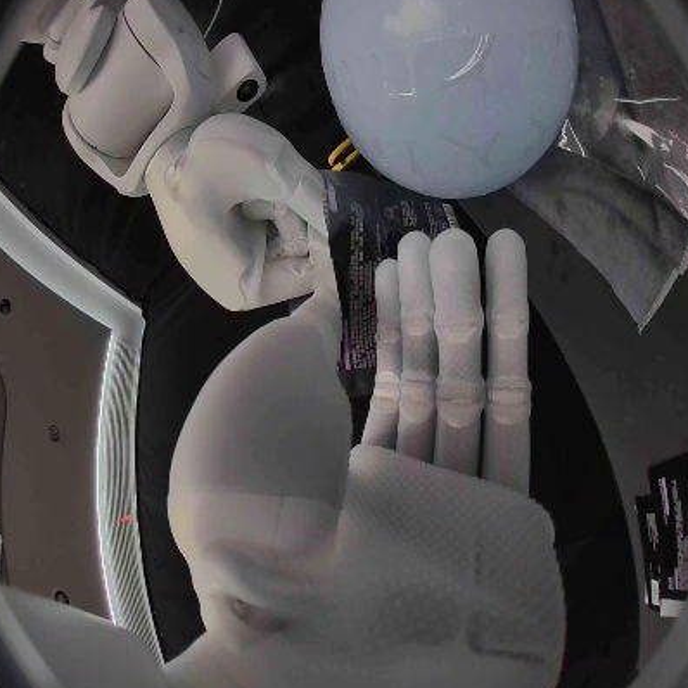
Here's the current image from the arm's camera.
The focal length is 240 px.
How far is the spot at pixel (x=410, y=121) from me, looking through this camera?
Roughly 9.2cm.

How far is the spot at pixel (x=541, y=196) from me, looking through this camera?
Roughly 16.5cm.

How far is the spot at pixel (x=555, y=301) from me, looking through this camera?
Roughly 20.3cm.

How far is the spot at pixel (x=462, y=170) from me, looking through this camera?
Roughly 10.4cm.

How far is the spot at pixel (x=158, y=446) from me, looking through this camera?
Roughly 86.2cm.

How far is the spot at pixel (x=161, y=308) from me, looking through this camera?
Roughly 113.9cm.

